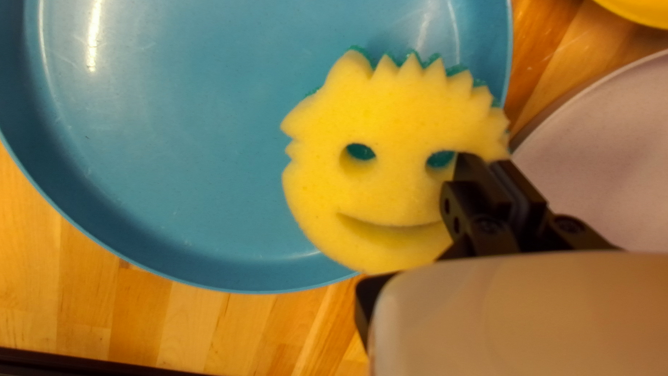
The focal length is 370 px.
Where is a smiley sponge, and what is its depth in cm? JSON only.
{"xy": [389, 181], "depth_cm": 15.3}
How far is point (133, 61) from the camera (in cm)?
18.6
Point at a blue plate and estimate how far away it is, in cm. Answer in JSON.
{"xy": [174, 139], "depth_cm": 20.6}
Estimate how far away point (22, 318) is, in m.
0.26
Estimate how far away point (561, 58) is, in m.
0.21
